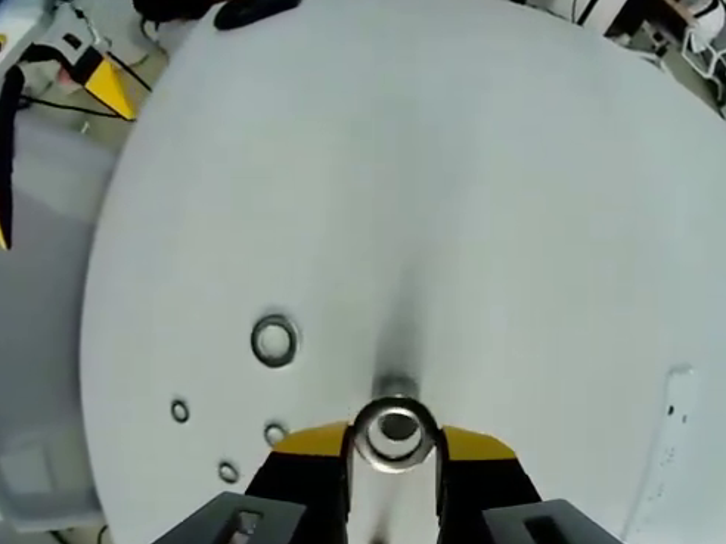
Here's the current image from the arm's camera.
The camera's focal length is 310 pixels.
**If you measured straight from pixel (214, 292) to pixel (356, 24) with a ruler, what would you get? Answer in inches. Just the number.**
11.5

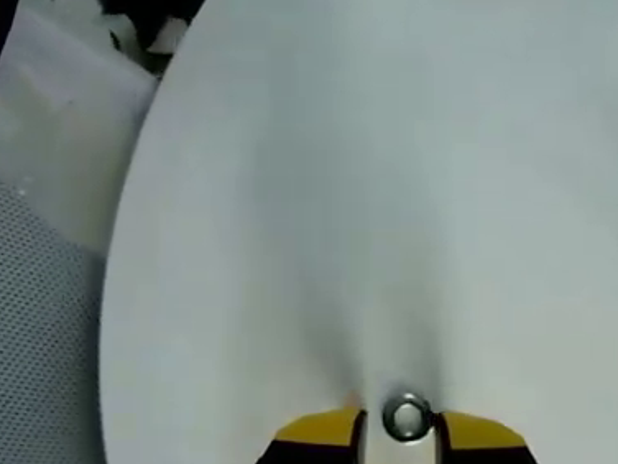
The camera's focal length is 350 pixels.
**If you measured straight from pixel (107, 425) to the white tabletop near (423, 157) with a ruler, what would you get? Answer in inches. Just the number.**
7.9

